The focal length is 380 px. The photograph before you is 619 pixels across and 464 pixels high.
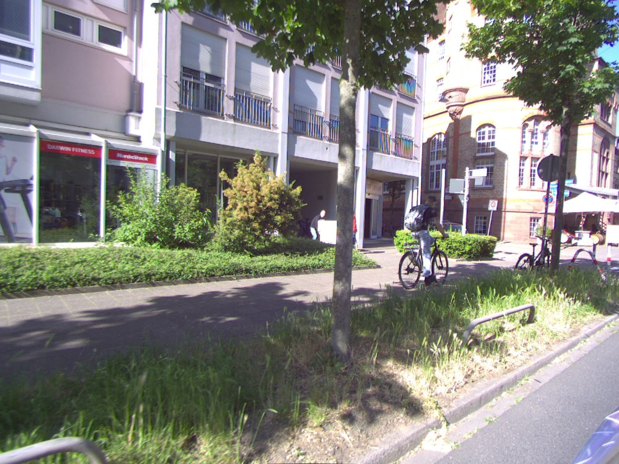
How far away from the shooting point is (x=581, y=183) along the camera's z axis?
1158 inches

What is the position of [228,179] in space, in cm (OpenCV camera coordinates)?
(-165, -102, 784)

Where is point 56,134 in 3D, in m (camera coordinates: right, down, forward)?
(-5.74, -2.12, 8.71)

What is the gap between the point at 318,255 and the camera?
8942mm

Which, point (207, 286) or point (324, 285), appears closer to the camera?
point (207, 286)

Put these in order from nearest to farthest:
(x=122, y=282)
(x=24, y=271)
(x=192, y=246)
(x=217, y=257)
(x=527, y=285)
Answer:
(x=24, y=271), (x=122, y=282), (x=527, y=285), (x=217, y=257), (x=192, y=246)

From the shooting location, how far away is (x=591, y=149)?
35531 mm

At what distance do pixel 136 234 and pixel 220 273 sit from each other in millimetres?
2563

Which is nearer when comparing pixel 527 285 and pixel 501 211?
pixel 527 285

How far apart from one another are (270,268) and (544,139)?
1153 inches

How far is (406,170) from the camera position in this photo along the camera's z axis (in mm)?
17800

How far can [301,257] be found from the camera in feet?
28.9

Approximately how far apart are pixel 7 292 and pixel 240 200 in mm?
3963

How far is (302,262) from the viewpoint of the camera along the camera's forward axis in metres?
8.44

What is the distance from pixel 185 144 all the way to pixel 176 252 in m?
5.89

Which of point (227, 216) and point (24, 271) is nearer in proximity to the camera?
point (24, 271)

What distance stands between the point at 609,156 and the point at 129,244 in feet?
155

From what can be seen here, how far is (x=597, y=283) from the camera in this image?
8.11 m

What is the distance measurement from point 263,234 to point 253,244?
1.54 feet

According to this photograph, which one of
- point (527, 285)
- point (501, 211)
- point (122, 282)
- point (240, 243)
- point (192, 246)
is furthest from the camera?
point (501, 211)

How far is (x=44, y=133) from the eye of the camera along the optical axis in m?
10.1

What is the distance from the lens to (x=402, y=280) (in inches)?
288

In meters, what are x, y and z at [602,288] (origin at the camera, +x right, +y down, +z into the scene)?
(5.74, 1.06, 7.52)
